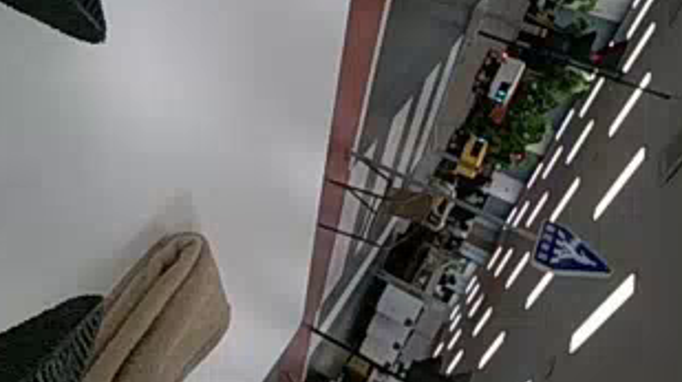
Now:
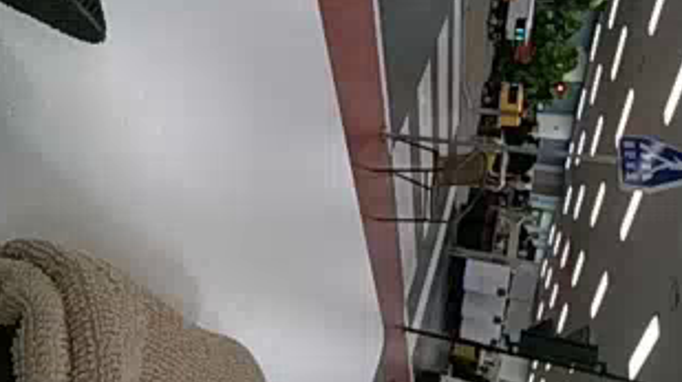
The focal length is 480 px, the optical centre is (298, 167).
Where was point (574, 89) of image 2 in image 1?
[532, 160]
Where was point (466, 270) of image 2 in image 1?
[384, 293]
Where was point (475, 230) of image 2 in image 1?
[404, 260]
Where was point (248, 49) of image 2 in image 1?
[286, 137]
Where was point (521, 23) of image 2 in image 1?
[505, 87]
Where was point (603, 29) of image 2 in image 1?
[574, 116]
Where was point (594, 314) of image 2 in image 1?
[482, 365]
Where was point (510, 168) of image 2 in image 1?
[453, 213]
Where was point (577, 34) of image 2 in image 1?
[550, 112]
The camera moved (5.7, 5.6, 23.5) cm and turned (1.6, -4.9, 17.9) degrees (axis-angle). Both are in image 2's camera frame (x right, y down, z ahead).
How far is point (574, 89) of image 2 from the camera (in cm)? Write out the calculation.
Same point in image 1: (532, 160)
Lens distortion: small
Corrected for the turn = (532, 160) rotated by (-1.6, 4.9, -17.9) degrees = (572, 92)
Parallax in y = 92 - 89 = 3 px, too small to triangulate
Depth by eye ≈ 883.4 cm
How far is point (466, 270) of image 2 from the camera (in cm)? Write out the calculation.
Same point in image 1: (384, 293)
Lens distortion: small
Corrected for the turn = (384, 293) rotated by (-1.6, 4.9, -17.9) degrees = (465, 270)
Parallax in x = 465 - 466 = -1 px, too small to triangulate
Depth by eye ≈ 734.4 cm
